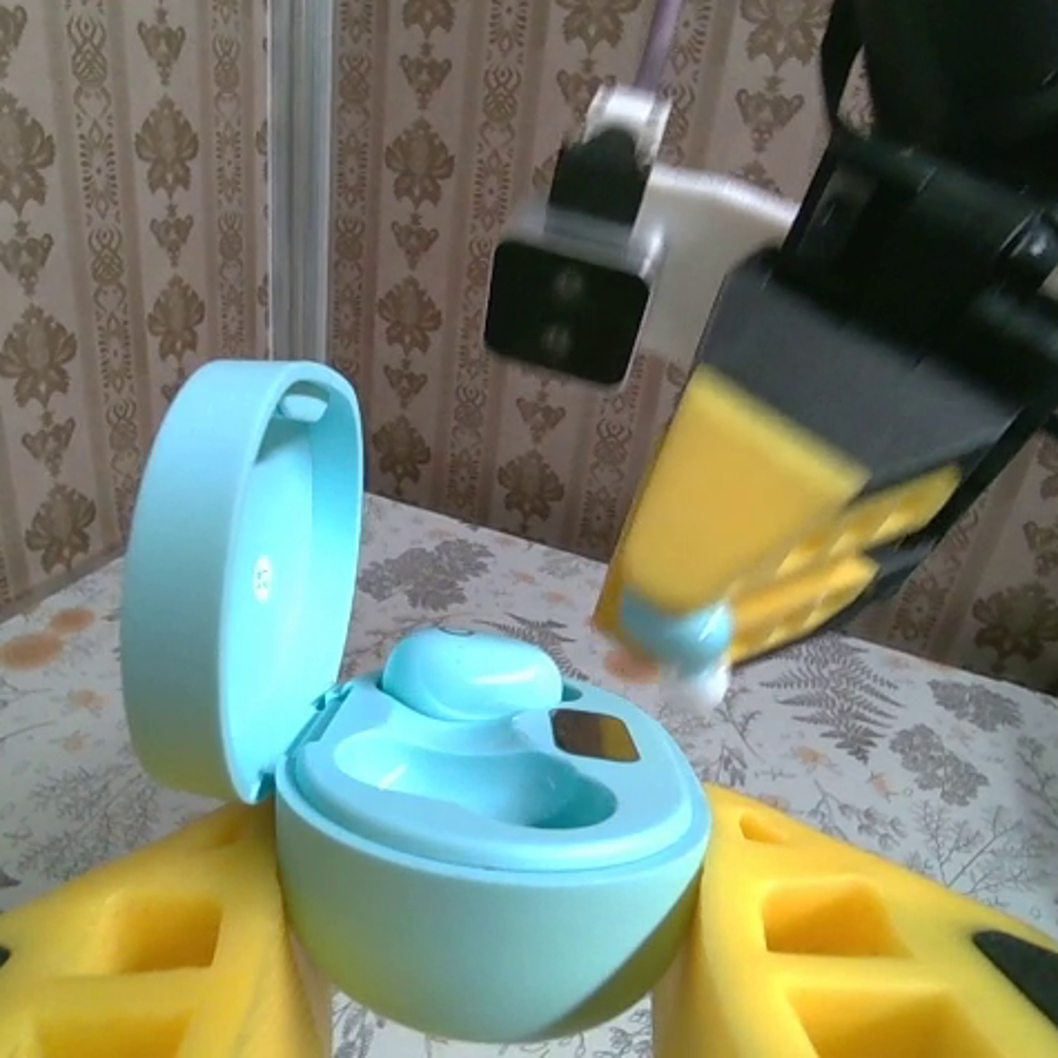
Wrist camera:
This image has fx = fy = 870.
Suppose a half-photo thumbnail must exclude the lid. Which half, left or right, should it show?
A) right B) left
A
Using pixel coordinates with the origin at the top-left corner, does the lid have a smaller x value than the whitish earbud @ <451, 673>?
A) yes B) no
A
